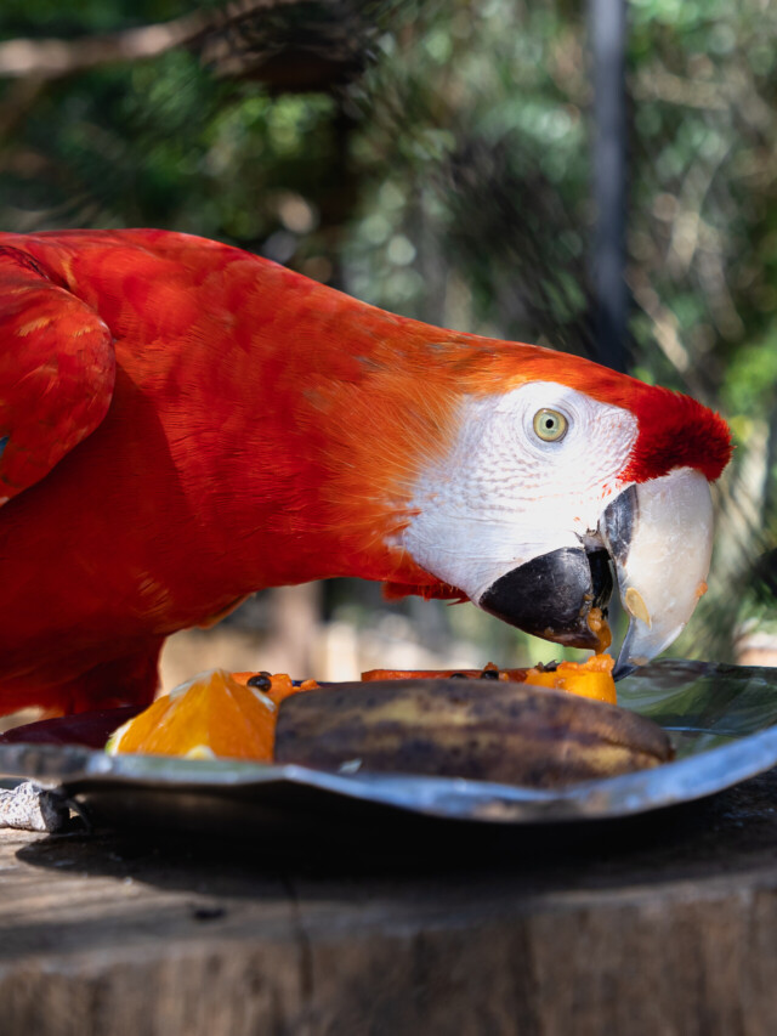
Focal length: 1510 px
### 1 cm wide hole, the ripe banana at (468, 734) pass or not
No

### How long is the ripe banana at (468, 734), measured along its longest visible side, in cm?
13.5 cm

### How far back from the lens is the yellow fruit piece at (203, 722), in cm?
54.8 cm

